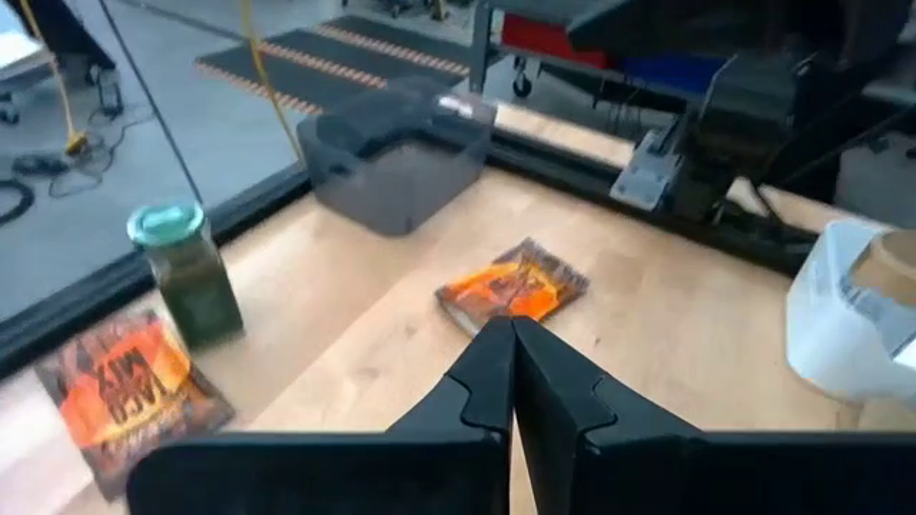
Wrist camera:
Based on the photo, the length of the green-lidded jar @ (x=166, y=228) is estimated at 4.1 in.
